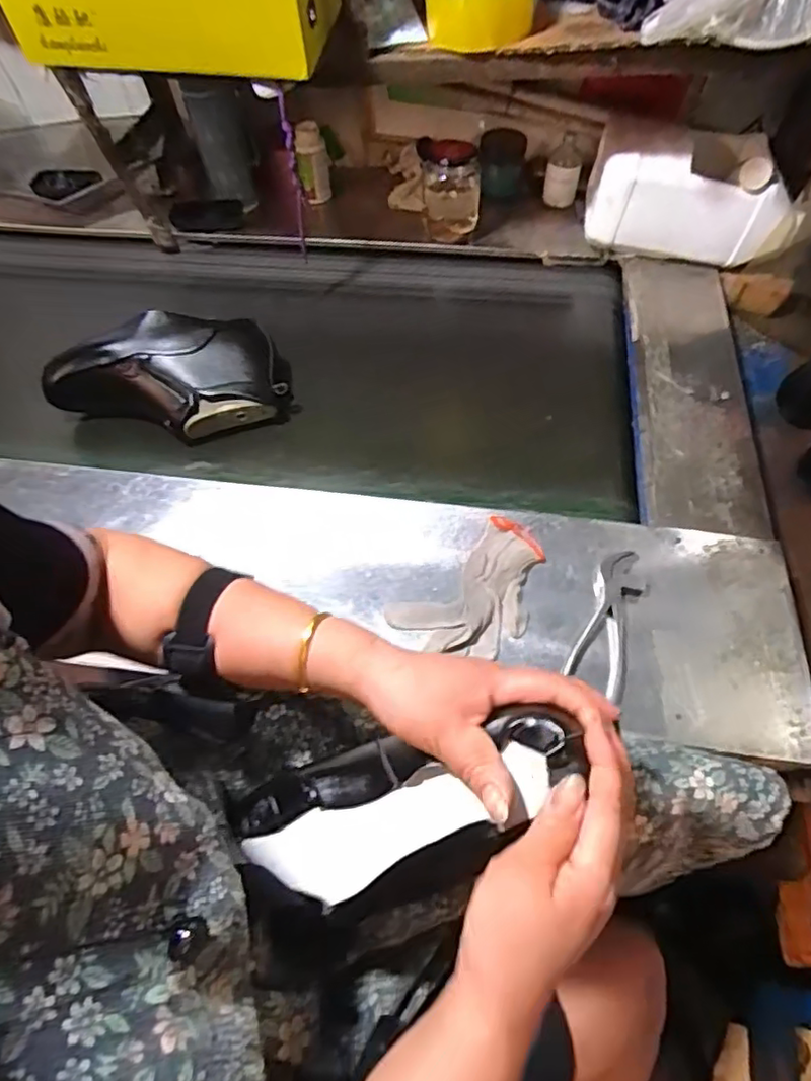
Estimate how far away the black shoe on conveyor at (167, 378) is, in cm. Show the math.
Edges: (42, 370), (293, 394)
Actual size across the view ≈ 30.9 cm
Size in pixels = √((293 - 42)² + (394 - 370)²) = 252 px
Focal length ≈ 610 px
Depth = focal length × actual size / size in pixels = 610 × 30.9 / 252 = 74.8 cm
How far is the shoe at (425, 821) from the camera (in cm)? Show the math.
Edges: (247, 867), (583, 746)
Actual size across the view ≈ 23.0 cm
Size in pixels = √((583 - 247)² + (867 - 746)²) = 357 px
Depth = focal length × actual size / size in pixels = 610 × 23.0 / 357 = 39.3 cm
